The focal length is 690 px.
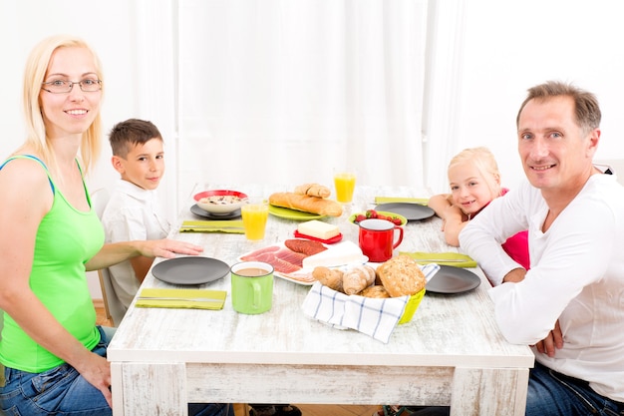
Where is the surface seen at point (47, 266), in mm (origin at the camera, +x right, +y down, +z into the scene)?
(-632, 140, 1648)

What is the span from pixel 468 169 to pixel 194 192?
102cm

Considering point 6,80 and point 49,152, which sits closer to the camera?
point 49,152

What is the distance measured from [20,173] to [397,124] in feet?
7.16

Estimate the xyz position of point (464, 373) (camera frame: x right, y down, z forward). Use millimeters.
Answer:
(303, 329, 1374)

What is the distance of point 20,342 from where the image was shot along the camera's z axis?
5.34 feet

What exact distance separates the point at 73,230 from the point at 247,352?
0.60m

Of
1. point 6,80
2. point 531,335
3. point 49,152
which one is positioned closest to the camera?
point 531,335

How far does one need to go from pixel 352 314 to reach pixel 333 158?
207 centimetres

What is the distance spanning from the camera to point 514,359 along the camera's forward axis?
137 cm

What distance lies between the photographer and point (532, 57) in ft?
11.2

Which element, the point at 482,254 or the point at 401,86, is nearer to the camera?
the point at 482,254

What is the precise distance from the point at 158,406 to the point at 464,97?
2.49 meters

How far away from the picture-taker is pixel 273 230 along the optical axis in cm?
216

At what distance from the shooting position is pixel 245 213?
2023 mm

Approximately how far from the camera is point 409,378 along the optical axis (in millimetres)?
1395

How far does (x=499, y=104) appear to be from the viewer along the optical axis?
3451 millimetres

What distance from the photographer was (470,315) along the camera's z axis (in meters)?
1.55

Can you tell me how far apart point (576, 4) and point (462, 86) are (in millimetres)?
682

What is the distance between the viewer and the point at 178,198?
3.45 metres

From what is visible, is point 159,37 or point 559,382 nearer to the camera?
point 559,382

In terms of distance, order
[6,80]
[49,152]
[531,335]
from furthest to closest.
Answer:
[6,80] → [49,152] → [531,335]

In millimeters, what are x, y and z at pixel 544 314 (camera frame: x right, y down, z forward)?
(483, 221, 1432)
